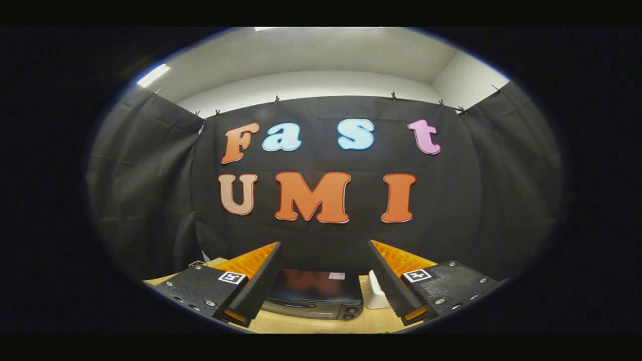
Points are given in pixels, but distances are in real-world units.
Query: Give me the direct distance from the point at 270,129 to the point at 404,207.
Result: 32.3 inches
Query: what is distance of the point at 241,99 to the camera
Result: 57.2 inches
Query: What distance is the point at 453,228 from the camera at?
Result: 26.7 inches
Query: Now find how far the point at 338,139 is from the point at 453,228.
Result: 32.9 inches
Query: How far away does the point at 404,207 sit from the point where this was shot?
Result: 27.9 inches
